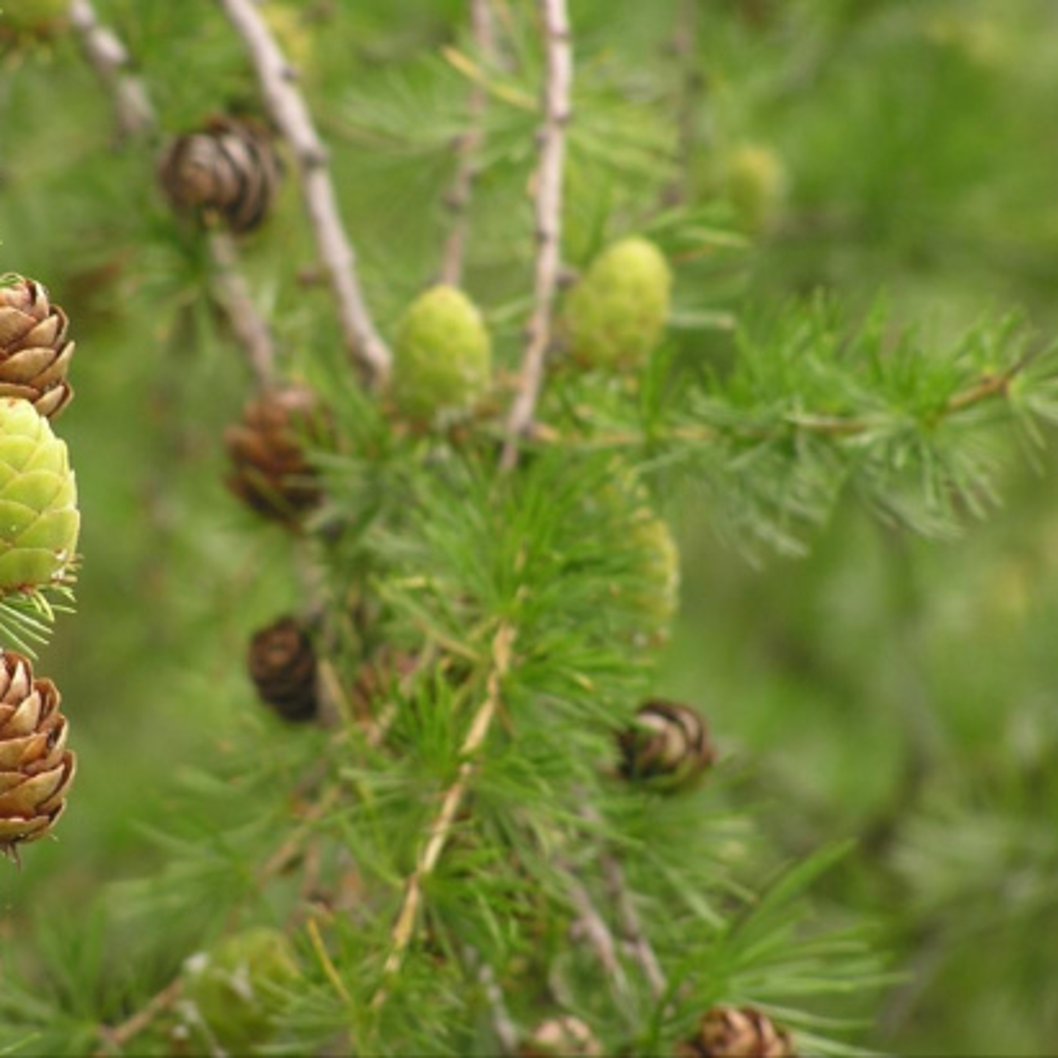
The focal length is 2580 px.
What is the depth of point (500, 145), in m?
0.594
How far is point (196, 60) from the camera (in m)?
0.617
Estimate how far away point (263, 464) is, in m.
0.563
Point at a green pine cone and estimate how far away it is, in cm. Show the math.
Location: (14, 498)
Edge pixels: (1, 400), (24, 590)
Size in pixels = √((24 - 1)² + (590 - 400)²) = 191 px
Actual size ≈ 2.8 cm
Depth = focal length × actual size / size in pixels = 2580 × 2.8 / 191 = 37.8 cm
